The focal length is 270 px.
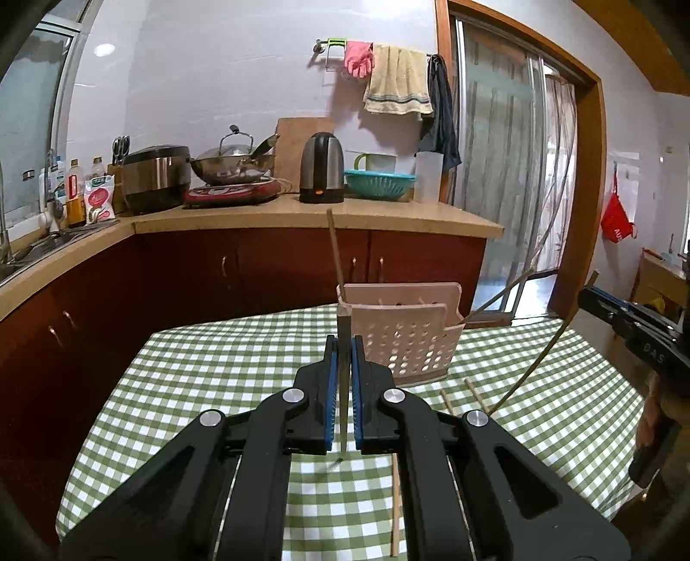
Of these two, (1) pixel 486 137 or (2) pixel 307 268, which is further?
(1) pixel 486 137

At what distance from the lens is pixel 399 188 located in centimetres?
94.6

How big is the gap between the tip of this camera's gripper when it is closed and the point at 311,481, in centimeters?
21.9

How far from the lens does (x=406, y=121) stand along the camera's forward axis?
1.07m

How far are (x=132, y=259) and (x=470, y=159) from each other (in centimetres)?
176.6

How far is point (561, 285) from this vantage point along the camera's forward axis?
1700mm

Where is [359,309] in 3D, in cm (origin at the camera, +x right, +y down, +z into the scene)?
(1.8, 3.6, 31.6)

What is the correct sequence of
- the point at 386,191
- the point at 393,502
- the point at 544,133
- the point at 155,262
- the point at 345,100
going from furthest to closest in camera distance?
1. the point at 544,133
2. the point at 345,100
3. the point at 386,191
4. the point at 155,262
5. the point at 393,502

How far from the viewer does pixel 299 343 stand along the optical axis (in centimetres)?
47.1

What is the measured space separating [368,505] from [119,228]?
33.34 inches

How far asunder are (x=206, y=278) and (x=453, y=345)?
677 millimetres

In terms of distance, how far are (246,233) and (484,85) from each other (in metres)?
1.69

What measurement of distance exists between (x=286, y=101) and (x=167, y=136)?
63.6cm

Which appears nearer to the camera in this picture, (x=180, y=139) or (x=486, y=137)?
(x=180, y=139)

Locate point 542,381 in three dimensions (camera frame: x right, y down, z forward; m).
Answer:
(0.365, 0.190, 0.362)

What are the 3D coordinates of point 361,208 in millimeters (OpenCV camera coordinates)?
(50, -205, 761)

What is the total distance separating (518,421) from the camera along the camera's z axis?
0.29 m

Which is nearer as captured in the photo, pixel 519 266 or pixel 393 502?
pixel 393 502

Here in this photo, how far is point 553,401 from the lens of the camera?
31.2 centimetres

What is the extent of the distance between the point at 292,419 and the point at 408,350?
31.0 centimetres

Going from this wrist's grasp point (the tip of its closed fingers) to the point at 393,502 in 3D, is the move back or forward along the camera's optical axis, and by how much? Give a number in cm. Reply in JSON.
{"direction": "forward", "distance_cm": 7.5}

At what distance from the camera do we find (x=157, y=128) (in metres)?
0.96

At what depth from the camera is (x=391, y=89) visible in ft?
3.06

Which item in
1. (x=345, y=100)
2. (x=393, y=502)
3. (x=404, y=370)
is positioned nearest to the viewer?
(x=393, y=502)

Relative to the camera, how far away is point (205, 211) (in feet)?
2.27

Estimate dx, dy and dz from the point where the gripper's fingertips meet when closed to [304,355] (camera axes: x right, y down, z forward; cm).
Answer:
(-6.9, 9.7, 31.2)

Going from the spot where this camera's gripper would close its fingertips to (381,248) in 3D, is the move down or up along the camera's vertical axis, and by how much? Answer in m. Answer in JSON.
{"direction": "up", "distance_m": 0.117}
